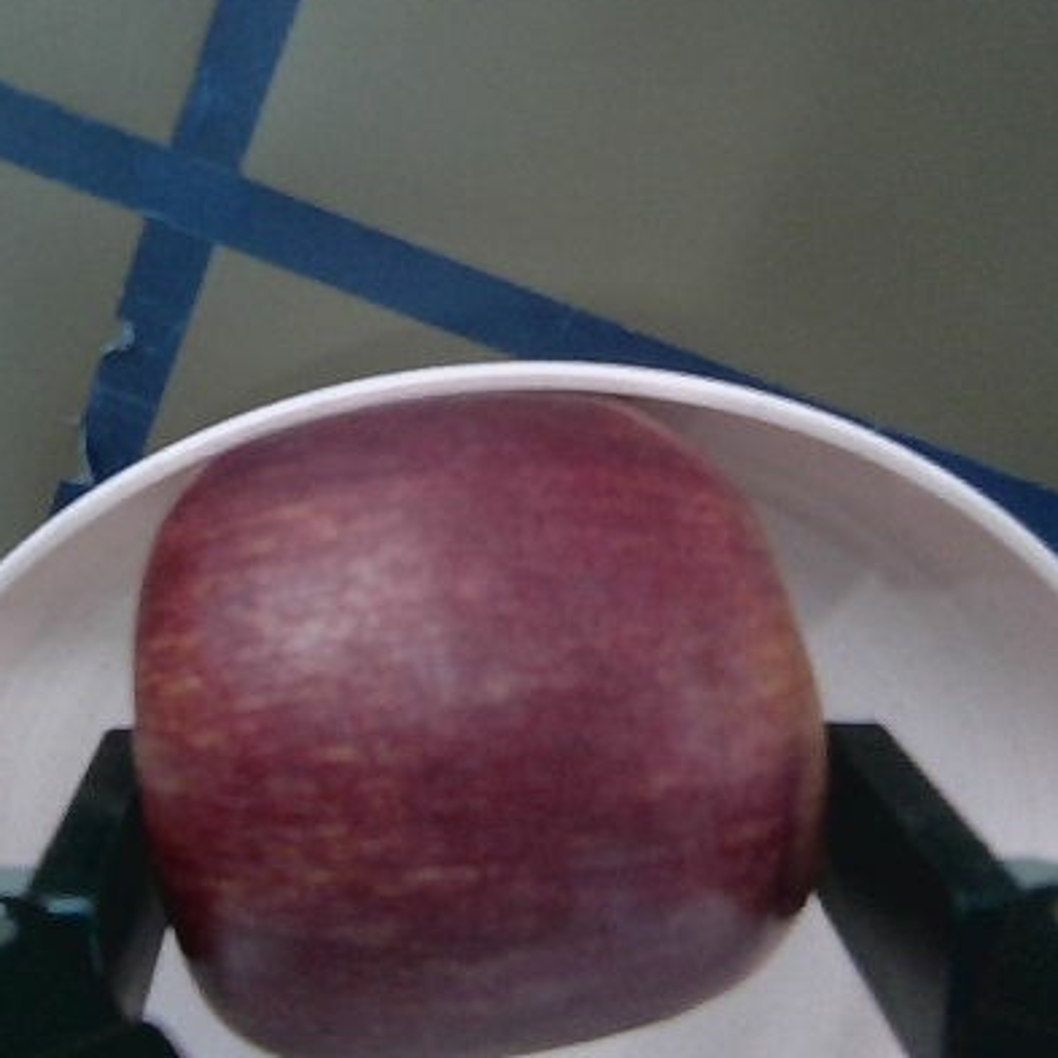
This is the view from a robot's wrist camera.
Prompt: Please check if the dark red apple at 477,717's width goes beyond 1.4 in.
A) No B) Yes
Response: B) Yes

